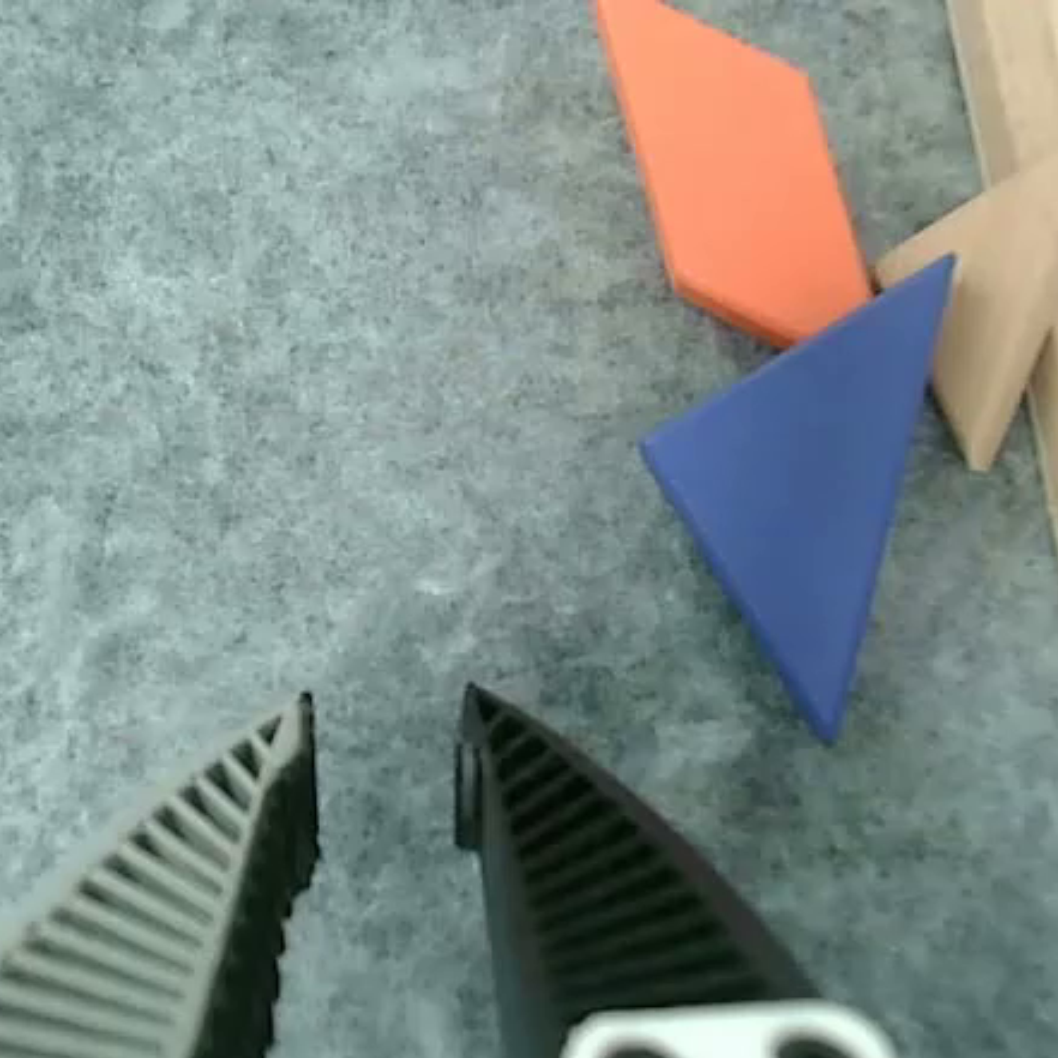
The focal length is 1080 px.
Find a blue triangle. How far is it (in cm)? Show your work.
Pixel: (783, 473)
Edges: (647, 437), (896, 500)
Size in pixels = sqrt((896 - 647)^2 + (500 - 437)^2) = 257 px
True size ≈ 3.3 cm
Distance = focal length * true size / size in pixels = 1080 * 3.3 / 257 = 13.9 cm
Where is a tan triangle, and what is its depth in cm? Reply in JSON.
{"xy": [1016, 238], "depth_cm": 14.6}
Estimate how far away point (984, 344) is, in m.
0.148
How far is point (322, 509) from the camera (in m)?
0.159
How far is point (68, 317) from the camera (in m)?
0.167
